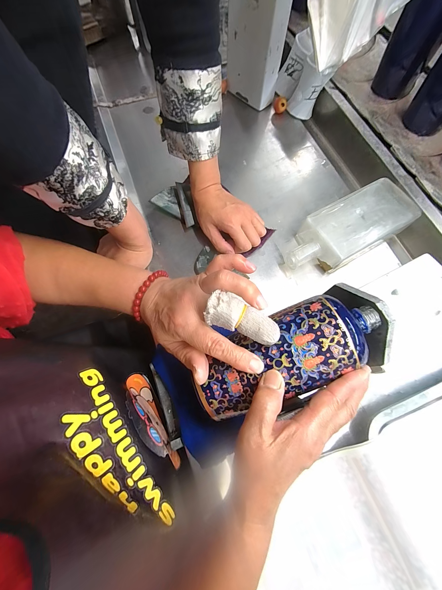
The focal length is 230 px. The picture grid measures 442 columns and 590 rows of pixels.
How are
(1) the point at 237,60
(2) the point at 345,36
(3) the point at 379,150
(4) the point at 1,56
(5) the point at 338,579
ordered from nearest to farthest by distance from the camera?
1. (4) the point at 1,56
2. (5) the point at 338,579
3. (2) the point at 345,36
4. (3) the point at 379,150
5. (1) the point at 237,60

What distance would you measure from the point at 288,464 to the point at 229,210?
0.31 m

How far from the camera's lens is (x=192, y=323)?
207 millimetres

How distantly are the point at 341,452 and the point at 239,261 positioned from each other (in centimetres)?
27.0

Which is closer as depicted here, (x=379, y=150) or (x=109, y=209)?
(x=109, y=209)

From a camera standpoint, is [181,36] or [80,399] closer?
[80,399]

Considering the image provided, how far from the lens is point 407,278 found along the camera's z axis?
0.33 m

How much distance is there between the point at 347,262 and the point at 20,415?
441 millimetres

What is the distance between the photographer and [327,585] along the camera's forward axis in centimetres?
25.4

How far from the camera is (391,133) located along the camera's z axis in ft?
1.47

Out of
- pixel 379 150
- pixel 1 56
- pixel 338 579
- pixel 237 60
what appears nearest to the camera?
pixel 1 56

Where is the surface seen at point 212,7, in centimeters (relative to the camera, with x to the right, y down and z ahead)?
(-1.0, -30.5, 24.8)

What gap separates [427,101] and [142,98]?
56.0 cm

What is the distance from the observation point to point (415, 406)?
0.30m

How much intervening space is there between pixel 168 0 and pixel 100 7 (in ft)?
2.03

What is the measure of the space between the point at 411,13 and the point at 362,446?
68.5cm

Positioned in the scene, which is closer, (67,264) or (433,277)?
(67,264)

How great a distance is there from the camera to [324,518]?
10.80 inches

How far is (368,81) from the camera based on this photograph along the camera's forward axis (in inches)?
19.94

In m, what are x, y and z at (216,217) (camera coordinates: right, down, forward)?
(-0.007, -0.118, 0.357)

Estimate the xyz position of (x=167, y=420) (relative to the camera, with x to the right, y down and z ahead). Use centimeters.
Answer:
(-6.7, 15.7, 29.3)

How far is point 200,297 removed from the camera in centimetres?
21.2

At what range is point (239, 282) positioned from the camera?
0.647 feet
